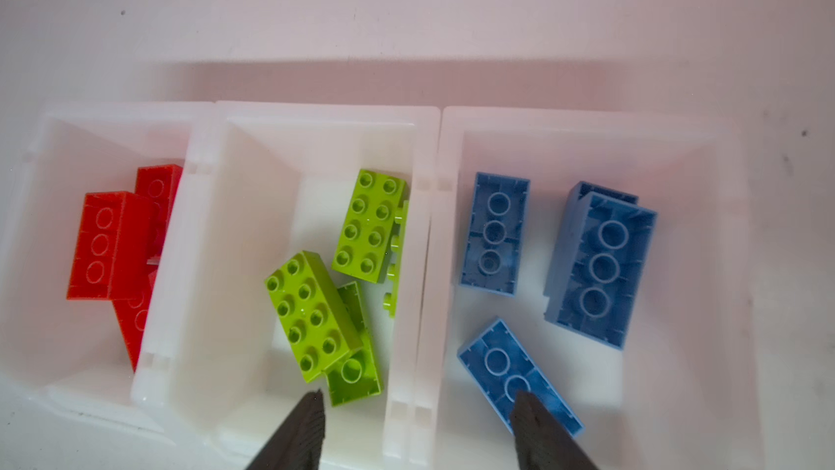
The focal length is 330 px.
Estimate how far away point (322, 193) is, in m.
0.239
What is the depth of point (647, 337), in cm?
16.5
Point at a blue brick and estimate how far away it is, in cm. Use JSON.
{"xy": [493, 356], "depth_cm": 18.3}
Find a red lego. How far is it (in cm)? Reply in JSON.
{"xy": [108, 270], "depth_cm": 20.6}
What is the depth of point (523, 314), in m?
0.201
